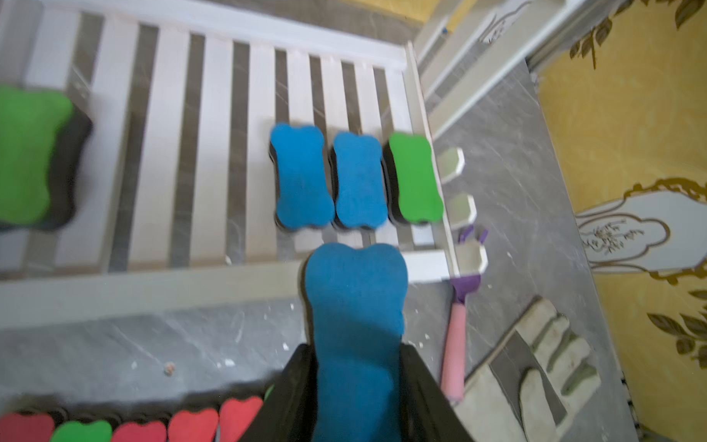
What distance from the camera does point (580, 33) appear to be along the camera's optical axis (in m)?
0.547

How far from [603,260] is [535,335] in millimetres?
278

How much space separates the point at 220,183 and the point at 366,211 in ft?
0.333

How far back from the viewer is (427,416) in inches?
2.50

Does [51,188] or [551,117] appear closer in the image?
[51,188]

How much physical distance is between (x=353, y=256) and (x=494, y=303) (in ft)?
1.211

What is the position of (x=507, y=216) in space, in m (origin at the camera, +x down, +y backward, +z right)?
(-0.007, -0.439, 0.261)

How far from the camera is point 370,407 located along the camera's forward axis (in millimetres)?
81

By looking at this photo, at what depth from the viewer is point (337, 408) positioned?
0.079 m

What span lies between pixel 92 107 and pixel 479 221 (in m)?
0.453

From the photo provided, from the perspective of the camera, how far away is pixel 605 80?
51.0 centimetres

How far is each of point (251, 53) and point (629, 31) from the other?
2.263ft

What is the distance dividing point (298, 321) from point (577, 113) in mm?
691

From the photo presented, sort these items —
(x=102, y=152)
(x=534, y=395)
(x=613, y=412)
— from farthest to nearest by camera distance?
1. (x=613, y=412)
2. (x=534, y=395)
3. (x=102, y=152)

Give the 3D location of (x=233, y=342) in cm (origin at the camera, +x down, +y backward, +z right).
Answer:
(11.6, -26.5, -12.2)

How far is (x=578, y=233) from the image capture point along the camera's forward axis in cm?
49.0

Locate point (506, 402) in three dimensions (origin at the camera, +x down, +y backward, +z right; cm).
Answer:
(21.9, -34.1, 19.7)

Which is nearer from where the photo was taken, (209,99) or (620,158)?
(209,99)

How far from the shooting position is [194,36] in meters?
0.201

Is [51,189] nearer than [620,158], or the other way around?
[51,189]

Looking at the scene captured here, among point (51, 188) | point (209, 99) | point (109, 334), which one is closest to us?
point (51, 188)

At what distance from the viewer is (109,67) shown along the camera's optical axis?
0.169 meters

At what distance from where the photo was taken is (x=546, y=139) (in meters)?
0.538
